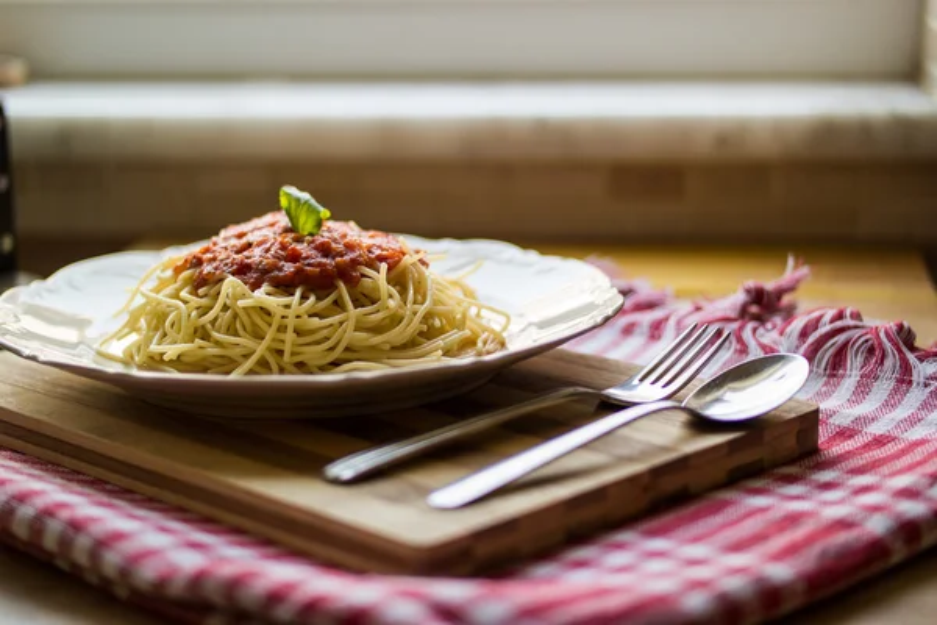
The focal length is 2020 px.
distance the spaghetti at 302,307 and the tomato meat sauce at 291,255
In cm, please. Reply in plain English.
About 2.5 cm, straight-line.

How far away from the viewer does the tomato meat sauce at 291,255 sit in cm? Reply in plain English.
Its depth is about 83.4 cm.

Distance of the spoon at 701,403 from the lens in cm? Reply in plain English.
75.6 cm from the camera.

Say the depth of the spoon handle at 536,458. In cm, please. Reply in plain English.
About 68.4 cm from the camera.

